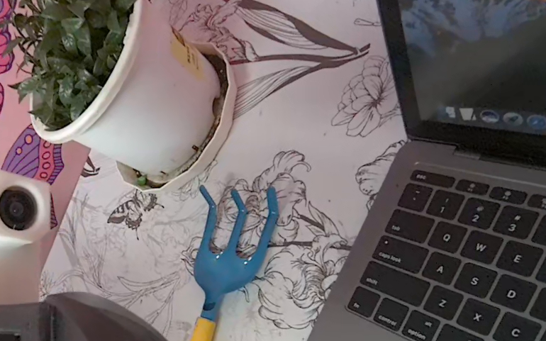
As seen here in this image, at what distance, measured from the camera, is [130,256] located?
1.700 feet

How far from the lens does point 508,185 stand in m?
0.35

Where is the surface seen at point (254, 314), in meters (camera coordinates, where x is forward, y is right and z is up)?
(0.413, -0.015, -0.113)

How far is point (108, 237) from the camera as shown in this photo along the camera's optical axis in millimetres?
551

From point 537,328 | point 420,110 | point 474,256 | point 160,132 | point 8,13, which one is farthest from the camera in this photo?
point 8,13

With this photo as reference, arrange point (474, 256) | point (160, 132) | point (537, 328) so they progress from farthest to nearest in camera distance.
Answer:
point (160, 132)
point (474, 256)
point (537, 328)

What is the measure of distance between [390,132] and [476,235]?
0.327 feet

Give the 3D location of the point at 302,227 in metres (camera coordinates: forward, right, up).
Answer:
(0.423, 0.021, -0.044)

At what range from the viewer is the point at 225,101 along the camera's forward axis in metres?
0.50

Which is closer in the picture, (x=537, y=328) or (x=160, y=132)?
(x=537, y=328)

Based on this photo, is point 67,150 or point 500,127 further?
point 67,150

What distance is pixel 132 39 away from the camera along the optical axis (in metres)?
0.40

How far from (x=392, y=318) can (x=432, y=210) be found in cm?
7.1

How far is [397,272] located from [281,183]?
12.8 centimetres

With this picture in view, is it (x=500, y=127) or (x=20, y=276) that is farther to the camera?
(x=500, y=127)

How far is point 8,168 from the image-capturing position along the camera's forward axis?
2.002ft

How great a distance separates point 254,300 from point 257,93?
0.19m

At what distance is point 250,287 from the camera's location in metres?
0.42

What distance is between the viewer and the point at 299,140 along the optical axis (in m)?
0.46

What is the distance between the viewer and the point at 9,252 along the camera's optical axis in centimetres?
21.0

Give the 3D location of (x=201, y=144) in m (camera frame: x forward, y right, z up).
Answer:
(0.511, -0.075, 0.026)

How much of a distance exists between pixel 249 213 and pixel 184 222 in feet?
0.25

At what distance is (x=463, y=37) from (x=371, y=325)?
16.8cm
